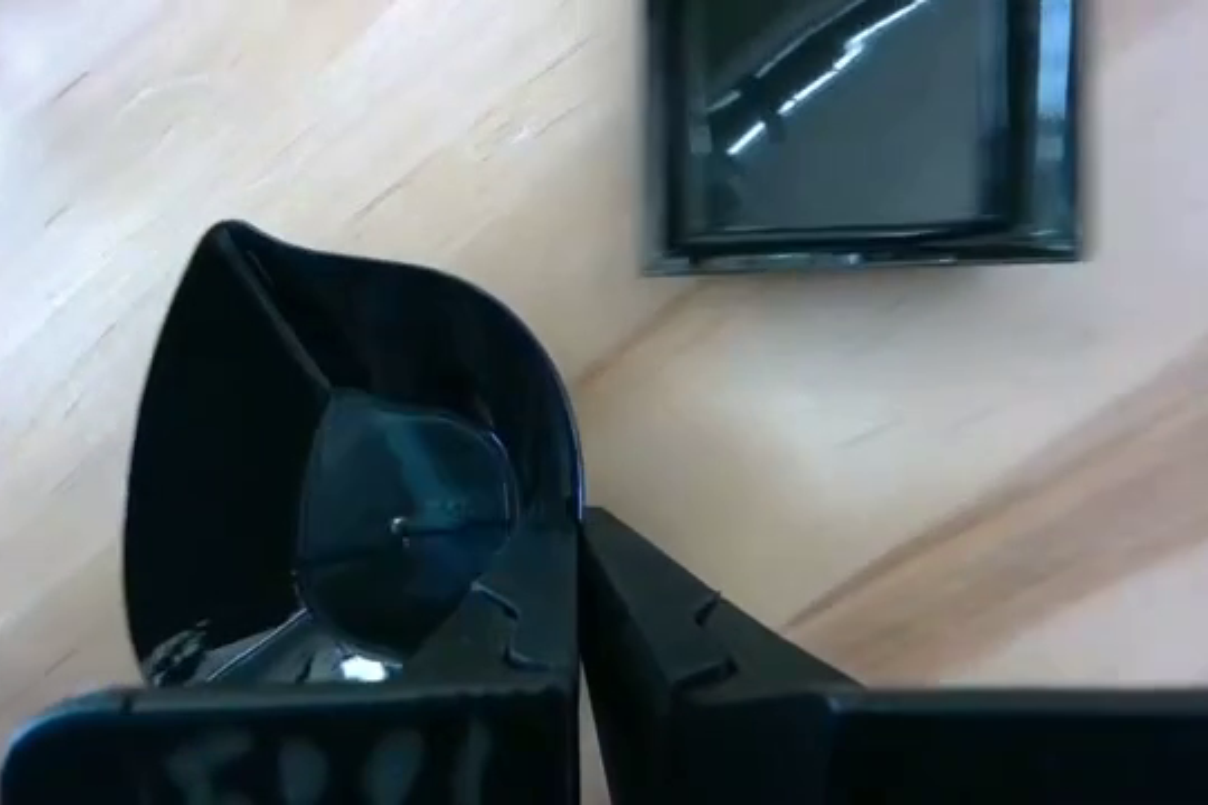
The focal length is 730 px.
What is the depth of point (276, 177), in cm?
13.6
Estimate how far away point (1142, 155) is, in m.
0.111
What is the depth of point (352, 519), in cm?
13.3
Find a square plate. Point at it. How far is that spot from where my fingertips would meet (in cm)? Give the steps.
Where the fingertips would meet: at (583, 535), depth ≈ 11.0 cm
Square plate: at (864, 124), depth ≈ 11.0 cm
Forward = object depth - fingertip depth = 11.0 - 11.0 = 0.0 cm
Right of the fingertips ≈ 4.3 cm
Down from the fingertips ≈ -6.3 cm
Distance = √(forward² + right² + down²) = √(0.0² + 4.3² + (-6.3)²) = 7.6 cm
